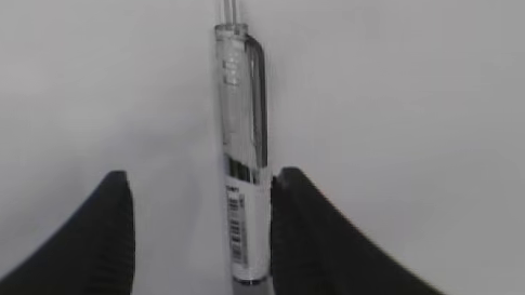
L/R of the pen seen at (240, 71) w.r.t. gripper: Right
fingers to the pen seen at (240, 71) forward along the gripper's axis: 6 cm
